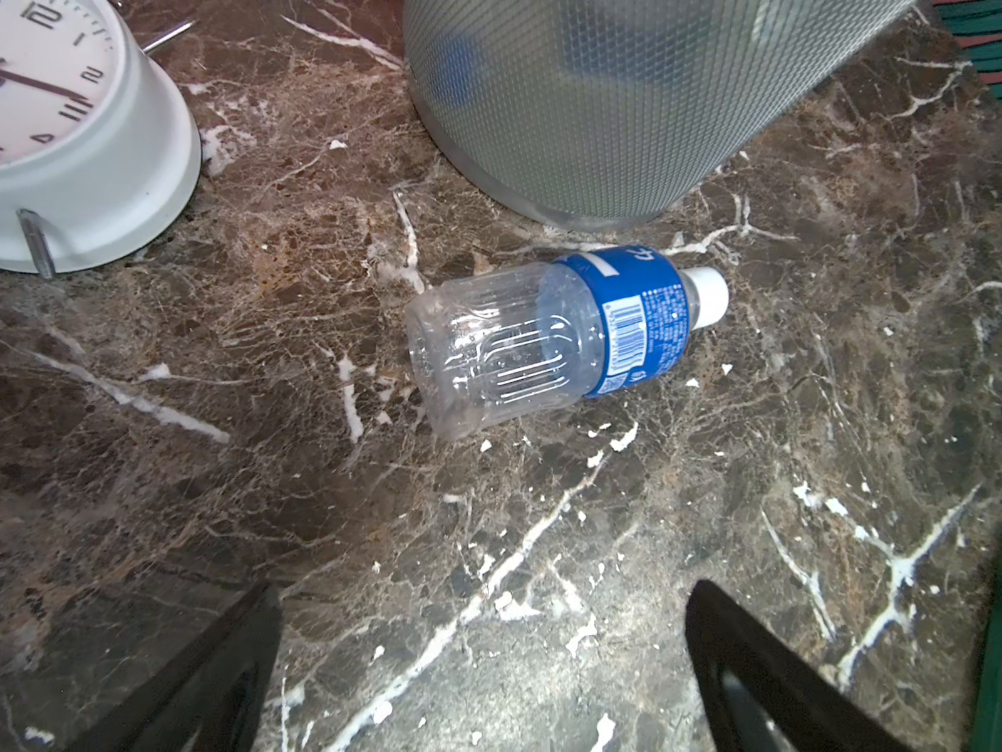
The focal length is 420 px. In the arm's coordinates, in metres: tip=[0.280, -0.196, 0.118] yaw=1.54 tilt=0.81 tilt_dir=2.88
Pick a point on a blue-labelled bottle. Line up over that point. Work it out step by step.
Blue-labelled bottle: at (527, 338)
Going straight down, the gripper lands at: (421, 558)
Offset right in the image ≈ 0.033 m
Offset up in the image ≈ 0.079 m
Image right, in the arm's axes = (cos(yaw), sin(yaw)) = (cos(1.54), sin(1.54)) = (0.031, 1.000)
Image up, in the arm's axes = (-sin(yaw), cos(yaw)) = (-1.000, 0.031)
Move = offset right × image right + offset up × image up = 0.033 × (0.031, 1.000) + 0.079 × (-1.000, 0.031) = (-0.078, 0.035) m
New position = tip + move = (0.280, -0.196) + (-0.078, 0.035) = (0.202, -0.161) m
Distance to move = √((-0.078)² + 0.035²) = 0.085 m
Already lined up (within 0.02 m)? 0.085 ≥ 0.02, so no
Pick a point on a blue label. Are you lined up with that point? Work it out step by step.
Blue label: at (636, 286)
Going straight down, the gripper lands at: (421, 558)
Offset right in the image ≈ 0.081 m
Offset up in the image ≈ 0.104 m
Image right, in the arm's axes = (cos(yaw), sin(yaw)) = (cos(1.54), sin(1.54)) = (0.031, 1.000)
Image up, in the arm's axes = (-sin(yaw), cos(yaw)) = (-1.000, 0.031)
Move = offset right × image right + offset up × image up = 0.081 × (0.031, 1.000) + 0.104 × (-1.000, 0.031) = (-0.101, 0.084) m
New position = tip + move = (0.280, -0.196) + (-0.101, 0.084) = (0.179, -0.112) m
Distance to move = √((-0.101)² + 0.084²) = 0.131 m
Lined up (within 0.02 m)? 0.131 ≥ 0.02, so no
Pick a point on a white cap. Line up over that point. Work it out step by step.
White cap: at (707, 280)
Going straight down, the gripper lands at: (421, 558)
Offset right in the image ≈ 0.134 m
Offset up in the image ≈ 0.121 m
Image right, in the arm's axes = (cos(yaw), sin(yaw)) = (cos(1.54), sin(1.54)) = (0.031, 1.000)
Image up, in the arm's axes = (-sin(yaw), cos(yaw)) = (-1.000, 0.031)
Move = offset right × image right + offset up × image up = 0.134 × (0.031, 1.000) + 0.121 × (-1.000, 0.031) = (-0.117, 0.138) m
New position = tip + move = (0.280, -0.196) + (-0.117, 0.138) = (0.163, -0.058) m
Distance to move = √((-0.117)² + 0.138²) = 0.181 m
Already lined up (within 0.02 m)? 0.181 ≥ 0.02, so no
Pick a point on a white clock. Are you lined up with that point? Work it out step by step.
White clock: at (47, 139)
Going straight down, the gripper lands at: (421, 558)
Offset right in the image ≈ -0.151 m
Offset up in the image ≈ 0.143 m
Image right, in the arm's axes = (cos(yaw), sin(yaw)) = (cos(1.54), sin(1.54)) = (0.031, 1.000)
Image up, in the arm's axes = (-sin(yaw), cos(yaw)) = (-1.000, 0.031)
Move = offset right × image right + offset up × image up = -0.151 × (0.031, 1.000) + 0.143 × (-1.000, 0.031) = (-0.148, -0.147) m
New position = tip + move = (0.280, -0.196) + (-0.148, -0.147) = (0.132, -0.343) m
Distance to move = √((-0.148)² + (-0.147)²) = 0.209 m
Lined up (within 0.02 m)? 0.209 ≥ 0.02, so no
